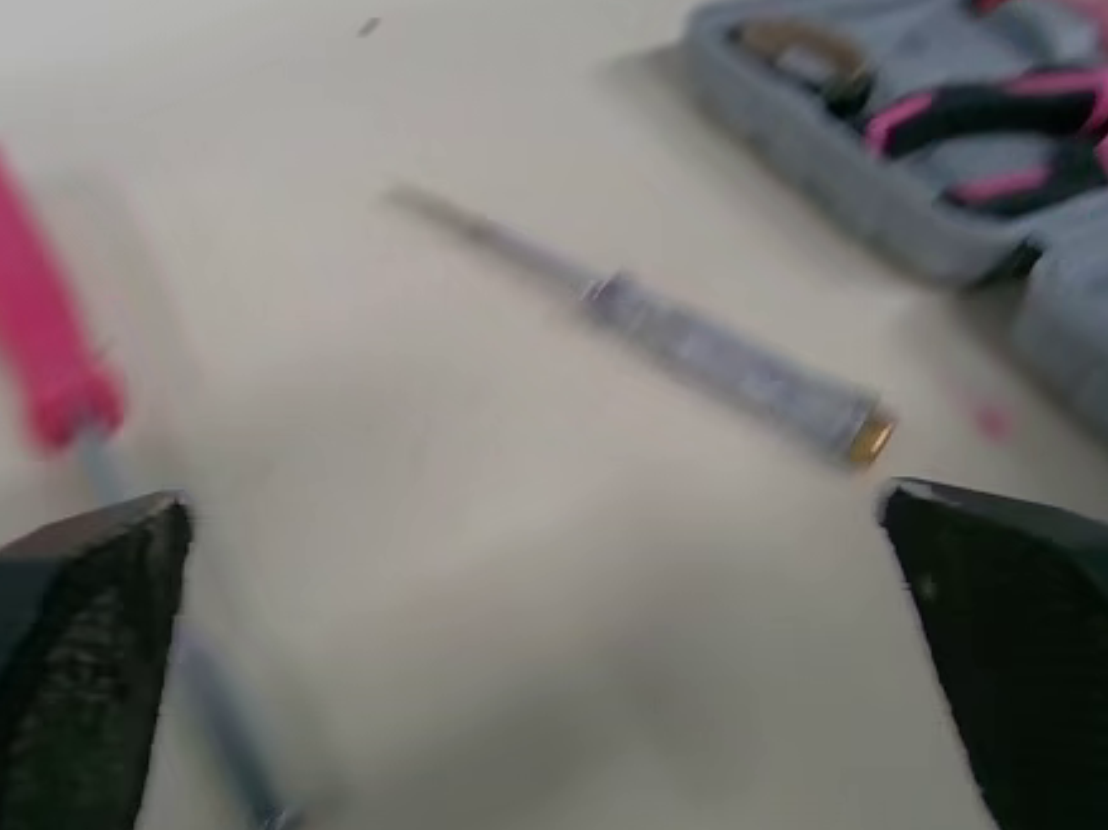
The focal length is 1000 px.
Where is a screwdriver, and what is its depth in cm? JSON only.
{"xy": [836, 415], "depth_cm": 20.3}
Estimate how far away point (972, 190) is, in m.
0.237
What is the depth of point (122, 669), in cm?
8.1
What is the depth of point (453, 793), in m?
0.149
